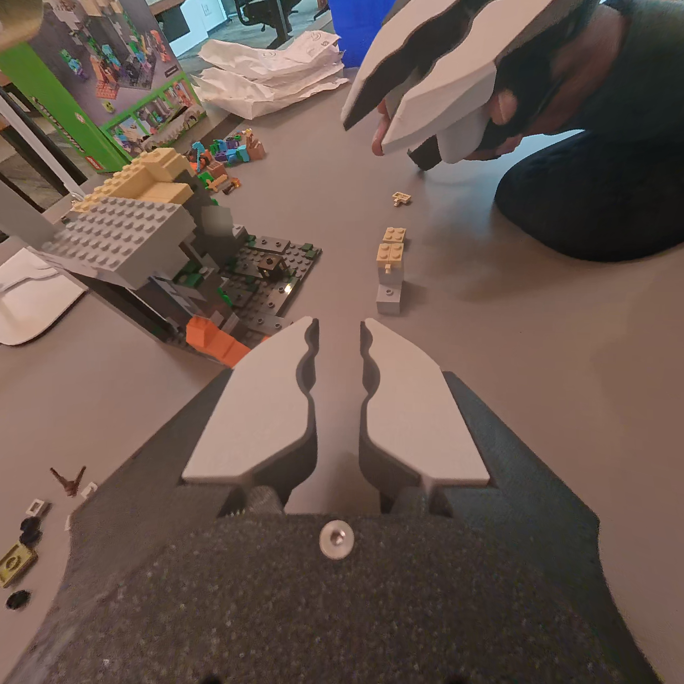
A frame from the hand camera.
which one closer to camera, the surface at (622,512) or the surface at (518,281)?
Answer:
the surface at (622,512)
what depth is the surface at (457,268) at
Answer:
0.217 m
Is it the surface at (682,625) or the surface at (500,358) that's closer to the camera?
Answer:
the surface at (682,625)
